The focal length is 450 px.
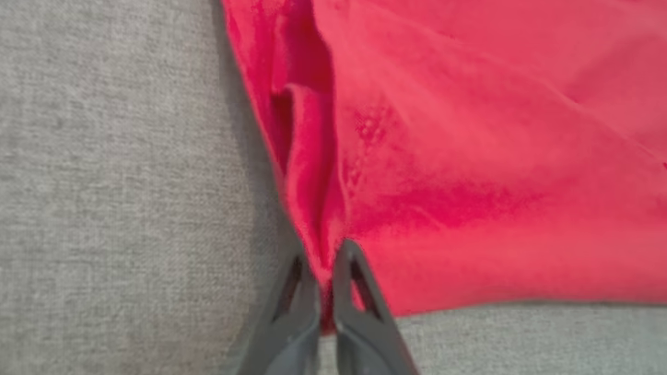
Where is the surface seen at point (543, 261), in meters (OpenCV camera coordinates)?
(0.068, 0.024, 0.148)

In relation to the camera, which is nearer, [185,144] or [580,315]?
[185,144]

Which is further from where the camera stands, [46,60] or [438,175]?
[438,175]

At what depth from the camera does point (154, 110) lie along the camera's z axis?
115 mm

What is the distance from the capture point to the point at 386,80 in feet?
0.42

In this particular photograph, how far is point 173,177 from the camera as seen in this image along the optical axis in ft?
0.37

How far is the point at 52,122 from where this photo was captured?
103 millimetres

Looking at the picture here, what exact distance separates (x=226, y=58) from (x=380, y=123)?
4.8 centimetres

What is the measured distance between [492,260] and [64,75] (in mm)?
126

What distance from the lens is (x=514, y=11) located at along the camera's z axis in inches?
7.80

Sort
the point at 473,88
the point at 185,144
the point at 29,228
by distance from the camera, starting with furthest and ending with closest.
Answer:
the point at 473,88 → the point at 185,144 → the point at 29,228

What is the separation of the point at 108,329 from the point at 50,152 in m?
0.04

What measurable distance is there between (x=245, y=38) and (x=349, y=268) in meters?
0.08

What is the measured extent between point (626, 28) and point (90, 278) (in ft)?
0.85

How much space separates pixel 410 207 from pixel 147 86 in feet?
0.25

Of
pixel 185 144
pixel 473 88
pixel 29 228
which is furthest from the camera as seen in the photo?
pixel 473 88

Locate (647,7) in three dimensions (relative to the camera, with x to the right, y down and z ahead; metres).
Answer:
(0.184, -0.106, 0.262)

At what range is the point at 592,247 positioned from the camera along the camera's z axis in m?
0.16

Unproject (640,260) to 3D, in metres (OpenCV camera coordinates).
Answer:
(0.115, 0.027, 0.169)

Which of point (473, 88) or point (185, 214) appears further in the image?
point (473, 88)

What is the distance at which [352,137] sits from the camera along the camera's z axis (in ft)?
0.38

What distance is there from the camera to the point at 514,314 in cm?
15.1

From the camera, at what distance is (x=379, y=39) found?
0.465 ft
